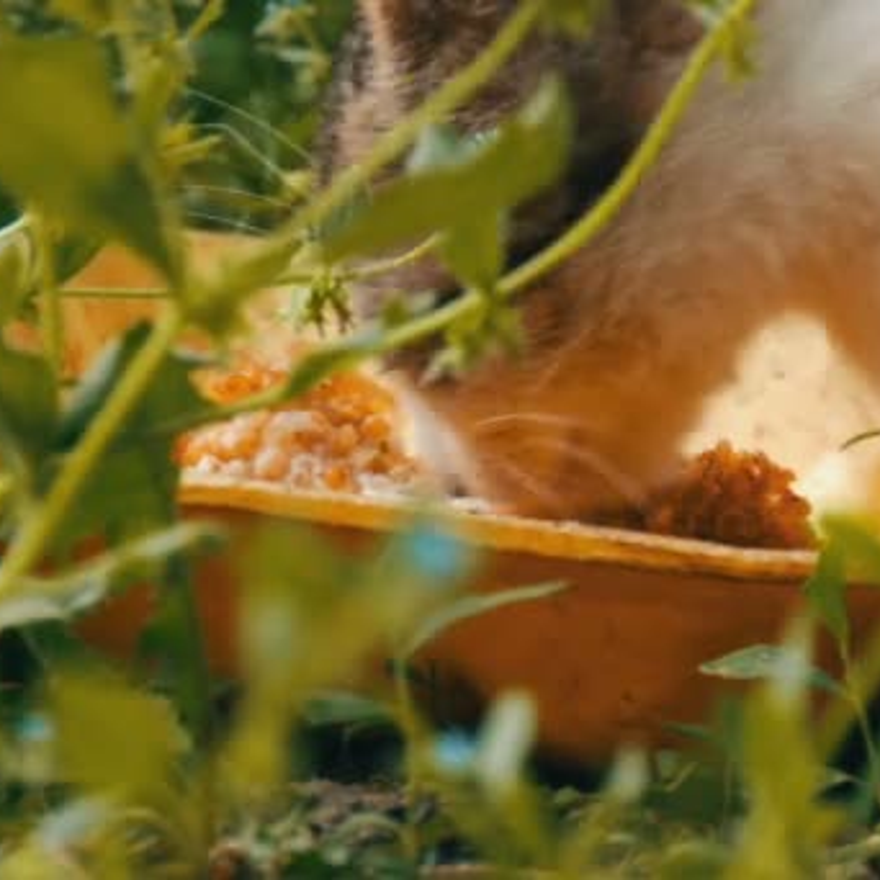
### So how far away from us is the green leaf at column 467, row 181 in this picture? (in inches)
16.6 inches from the camera.

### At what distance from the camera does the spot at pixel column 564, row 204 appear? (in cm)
Depth: 72.8 centimetres.

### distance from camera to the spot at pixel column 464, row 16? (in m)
0.720 metres, roughly.

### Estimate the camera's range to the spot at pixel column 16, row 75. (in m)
Close to 0.399 metres.

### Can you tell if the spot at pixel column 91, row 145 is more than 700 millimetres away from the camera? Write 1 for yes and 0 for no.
0

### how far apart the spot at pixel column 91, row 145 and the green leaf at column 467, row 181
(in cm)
I get 5.4 centimetres.

